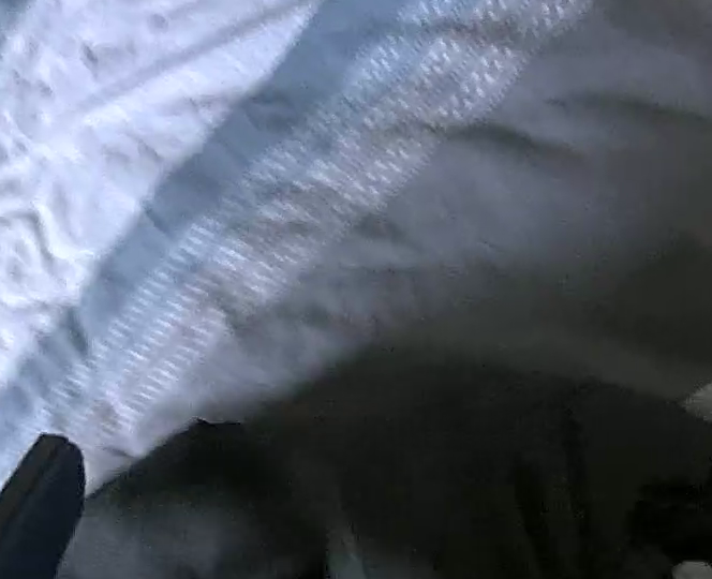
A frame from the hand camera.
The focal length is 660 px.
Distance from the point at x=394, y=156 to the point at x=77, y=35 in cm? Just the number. 31.9
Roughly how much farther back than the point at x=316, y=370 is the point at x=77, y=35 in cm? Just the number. 15.1
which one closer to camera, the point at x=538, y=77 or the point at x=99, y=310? point at x=538, y=77
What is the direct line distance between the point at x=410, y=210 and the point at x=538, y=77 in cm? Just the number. 8.6
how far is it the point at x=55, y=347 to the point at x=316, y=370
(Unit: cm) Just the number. 22.2
